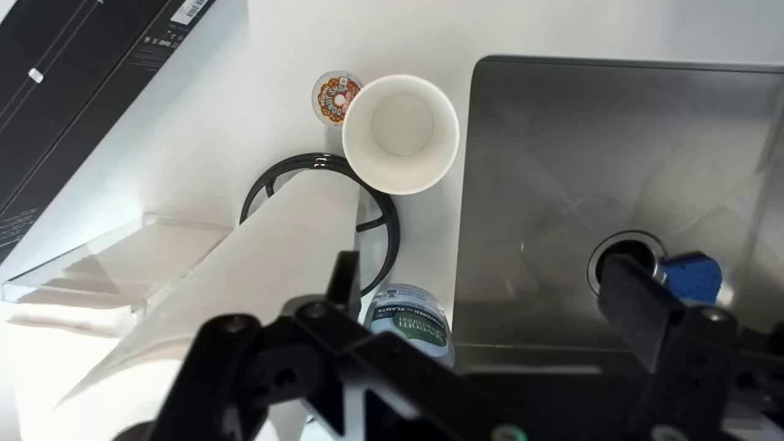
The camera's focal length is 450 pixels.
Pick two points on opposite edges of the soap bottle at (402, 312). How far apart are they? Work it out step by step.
Actual span: about 8.7 cm
Opposite edges: (372, 299), (450, 334)
Apparent span = sqrt((450 - 372)^2 + (334 - 299)^2) = 85 px
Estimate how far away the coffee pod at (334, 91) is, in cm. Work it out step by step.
Actual span: about 4.8 cm
Opposite edges: (320, 120), (345, 71)
Apparent span = sqrt((345 - 320)^2 + (120 - 71)^2) = 55 px
Depth = focal length * actual span / apparent span = 450 * 4.8 / 55 = 39.3 cm
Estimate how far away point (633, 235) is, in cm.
67.2
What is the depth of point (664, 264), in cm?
68.3
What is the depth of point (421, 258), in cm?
48.9
